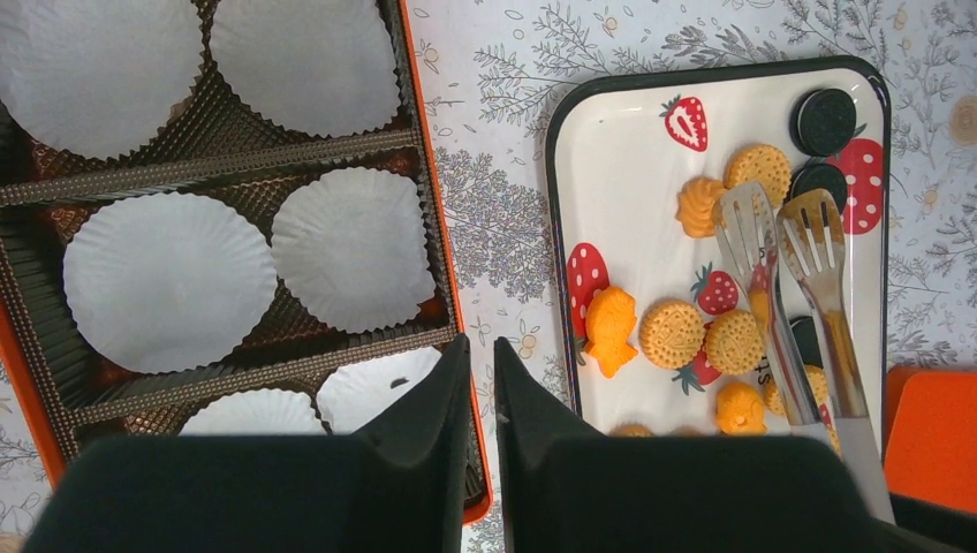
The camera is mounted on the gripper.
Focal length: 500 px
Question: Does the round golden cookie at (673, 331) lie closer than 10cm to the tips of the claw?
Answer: no

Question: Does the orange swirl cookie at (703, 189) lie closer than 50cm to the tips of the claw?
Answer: yes

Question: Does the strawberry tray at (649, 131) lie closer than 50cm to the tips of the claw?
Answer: yes

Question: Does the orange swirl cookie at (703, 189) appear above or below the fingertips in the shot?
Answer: above

